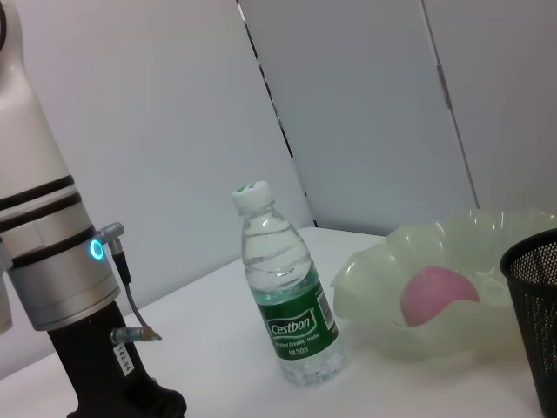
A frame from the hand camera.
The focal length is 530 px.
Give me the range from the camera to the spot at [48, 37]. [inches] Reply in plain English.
Maybe 29.5 inches.
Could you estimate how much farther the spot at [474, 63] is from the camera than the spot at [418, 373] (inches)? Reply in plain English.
My estimate is 3.6 inches.
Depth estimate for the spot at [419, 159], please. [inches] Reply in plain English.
Close to 25.3 inches.
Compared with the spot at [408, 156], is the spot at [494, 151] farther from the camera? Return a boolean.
false
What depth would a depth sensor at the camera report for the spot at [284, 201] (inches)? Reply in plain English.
About 36.9 inches from the camera.
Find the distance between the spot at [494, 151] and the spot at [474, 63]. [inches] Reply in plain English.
Just about 3.6 inches.
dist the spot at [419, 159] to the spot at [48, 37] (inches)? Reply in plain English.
Best guess: 21.3 inches.
